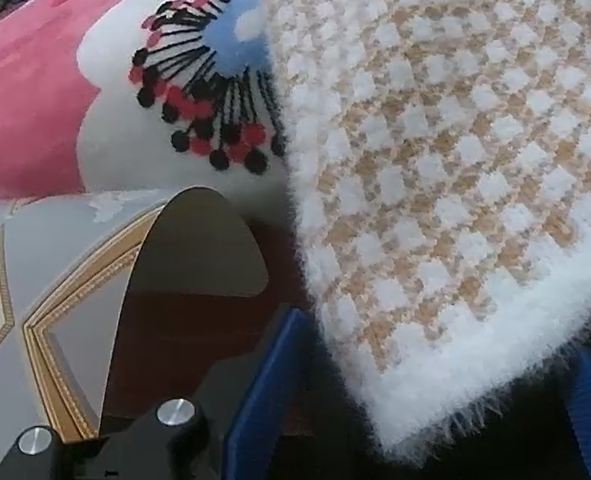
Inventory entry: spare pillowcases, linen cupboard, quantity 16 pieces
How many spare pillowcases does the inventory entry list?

16 pieces

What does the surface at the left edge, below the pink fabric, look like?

It is a pale grey surface decorated with gold-brown angular lines.

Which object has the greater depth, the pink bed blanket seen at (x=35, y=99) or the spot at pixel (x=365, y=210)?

the pink bed blanket seen at (x=35, y=99)

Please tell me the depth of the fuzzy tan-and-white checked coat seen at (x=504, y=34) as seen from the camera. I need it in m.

~0.136 m

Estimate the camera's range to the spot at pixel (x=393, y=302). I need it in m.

~0.111 m

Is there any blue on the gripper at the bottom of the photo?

Yes, the gripper has blue parts.

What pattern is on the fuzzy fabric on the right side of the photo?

Tan and white checks

